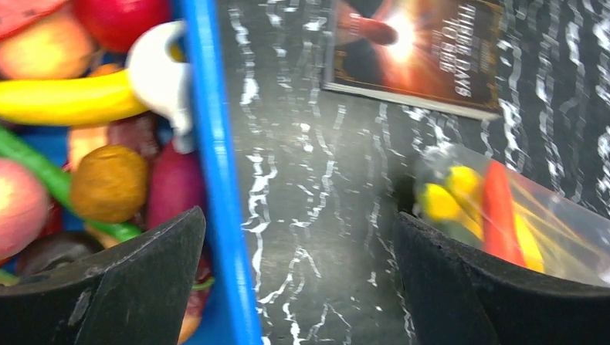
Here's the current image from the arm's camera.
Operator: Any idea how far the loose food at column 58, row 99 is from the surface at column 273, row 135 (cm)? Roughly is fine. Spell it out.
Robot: Eighteen centimetres.
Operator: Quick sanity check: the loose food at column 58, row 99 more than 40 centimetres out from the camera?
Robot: No.
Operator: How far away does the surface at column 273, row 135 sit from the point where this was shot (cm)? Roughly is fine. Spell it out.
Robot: Thirty-five centimetres.
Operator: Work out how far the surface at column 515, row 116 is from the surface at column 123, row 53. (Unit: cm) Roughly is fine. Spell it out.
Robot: Forty-four centimetres.
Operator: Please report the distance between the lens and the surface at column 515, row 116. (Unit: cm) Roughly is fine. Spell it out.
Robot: Forty-two centimetres.
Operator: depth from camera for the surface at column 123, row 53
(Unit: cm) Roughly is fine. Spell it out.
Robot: Twenty-nine centimetres.
